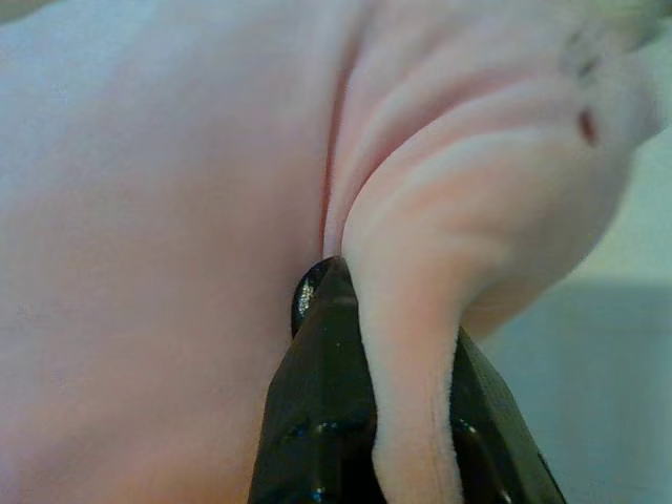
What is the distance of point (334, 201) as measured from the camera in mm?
102

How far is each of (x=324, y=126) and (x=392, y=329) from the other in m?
0.07

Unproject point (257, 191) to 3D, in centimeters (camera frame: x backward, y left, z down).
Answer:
(-10.6, 1.9, -1.4)

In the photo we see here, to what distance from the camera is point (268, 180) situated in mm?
108

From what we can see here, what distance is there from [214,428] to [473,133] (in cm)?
7.8

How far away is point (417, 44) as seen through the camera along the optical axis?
106mm

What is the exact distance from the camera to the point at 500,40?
98 mm

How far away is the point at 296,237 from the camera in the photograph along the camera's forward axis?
0.10 metres

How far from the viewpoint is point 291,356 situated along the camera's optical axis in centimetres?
6.7

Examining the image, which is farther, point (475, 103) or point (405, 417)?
point (475, 103)

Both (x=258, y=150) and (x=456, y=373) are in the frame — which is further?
(x=258, y=150)

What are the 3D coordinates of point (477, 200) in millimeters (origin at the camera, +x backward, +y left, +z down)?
(-75, -25, -8)

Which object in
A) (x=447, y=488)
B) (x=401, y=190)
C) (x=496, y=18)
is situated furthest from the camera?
(x=496, y=18)

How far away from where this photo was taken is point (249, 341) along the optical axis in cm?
9.1

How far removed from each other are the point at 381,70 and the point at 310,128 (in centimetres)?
2.3

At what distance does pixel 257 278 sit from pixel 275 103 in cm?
4.7

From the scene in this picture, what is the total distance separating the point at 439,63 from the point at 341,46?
2.7 cm

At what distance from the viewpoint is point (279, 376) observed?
0.07m

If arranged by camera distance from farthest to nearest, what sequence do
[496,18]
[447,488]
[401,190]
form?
[496,18] > [401,190] > [447,488]

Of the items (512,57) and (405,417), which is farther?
(512,57)

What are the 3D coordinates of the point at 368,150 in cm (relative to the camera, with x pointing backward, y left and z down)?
(-10.0, -0.8, -2.2)

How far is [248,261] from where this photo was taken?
0.326ft

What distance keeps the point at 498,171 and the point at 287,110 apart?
2.31 inches
